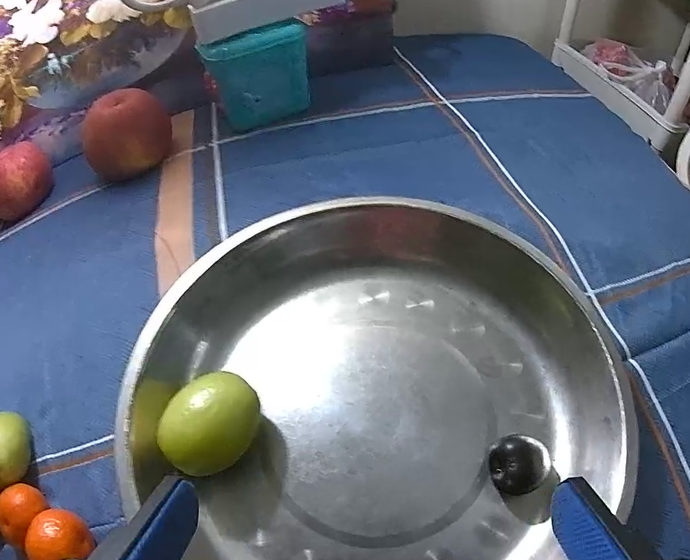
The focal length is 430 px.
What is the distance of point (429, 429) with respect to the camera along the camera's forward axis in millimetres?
188

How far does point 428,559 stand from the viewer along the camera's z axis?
0.497ft

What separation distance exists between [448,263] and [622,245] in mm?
136

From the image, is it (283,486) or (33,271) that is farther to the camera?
(33,271)

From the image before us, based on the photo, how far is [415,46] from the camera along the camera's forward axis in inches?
17.26

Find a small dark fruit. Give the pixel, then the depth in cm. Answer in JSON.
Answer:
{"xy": [518, 464], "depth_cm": 15.5}

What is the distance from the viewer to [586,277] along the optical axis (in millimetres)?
234

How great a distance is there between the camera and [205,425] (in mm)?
162

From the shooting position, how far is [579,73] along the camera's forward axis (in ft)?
1.482

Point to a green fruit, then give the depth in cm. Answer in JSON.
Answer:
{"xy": [209, 422], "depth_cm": 16.2}

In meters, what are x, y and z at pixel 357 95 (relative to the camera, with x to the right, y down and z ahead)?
(0.009, -0.169, 0.364)

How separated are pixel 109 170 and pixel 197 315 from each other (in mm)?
186

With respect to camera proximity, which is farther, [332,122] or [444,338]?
[332,122]

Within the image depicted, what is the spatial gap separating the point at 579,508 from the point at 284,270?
0.185 metres

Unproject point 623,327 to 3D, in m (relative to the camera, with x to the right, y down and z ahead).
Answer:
(0.163, 0.021, 0.212)

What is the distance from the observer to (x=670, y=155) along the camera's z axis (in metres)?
0.368

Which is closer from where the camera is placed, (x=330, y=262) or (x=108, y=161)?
(x=330, y=262)

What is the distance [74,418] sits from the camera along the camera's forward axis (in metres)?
0.198

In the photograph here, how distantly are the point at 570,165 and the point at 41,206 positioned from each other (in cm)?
45.6

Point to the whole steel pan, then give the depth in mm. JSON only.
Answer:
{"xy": [374, 438], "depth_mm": 188}
